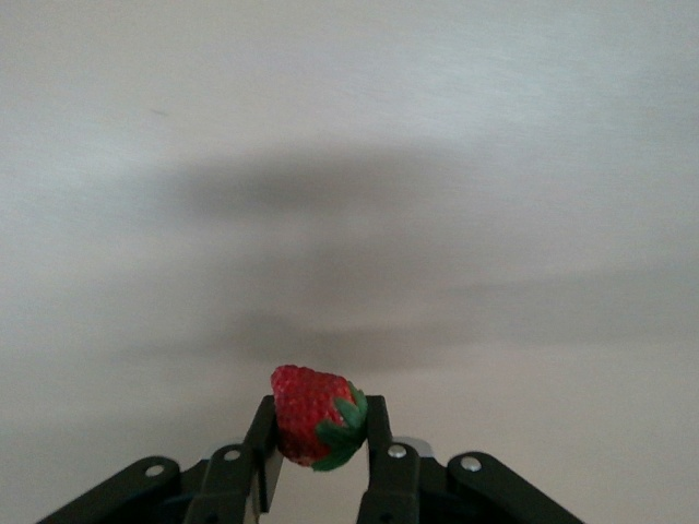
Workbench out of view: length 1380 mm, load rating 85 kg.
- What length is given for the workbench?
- 1380 mm
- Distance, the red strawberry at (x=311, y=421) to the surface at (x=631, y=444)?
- 0.214 metres.
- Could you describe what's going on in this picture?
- Two black jaws with round silver-coloured fasteners reach in from the bottom of the view, with a red strawberry with green leaves between them. Behind them is a plain, pale greyish surface with soft, blurry shadows and a few brighter patches.
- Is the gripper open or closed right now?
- Partly open, around a strawberry
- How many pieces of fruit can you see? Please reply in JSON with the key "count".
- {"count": 1}
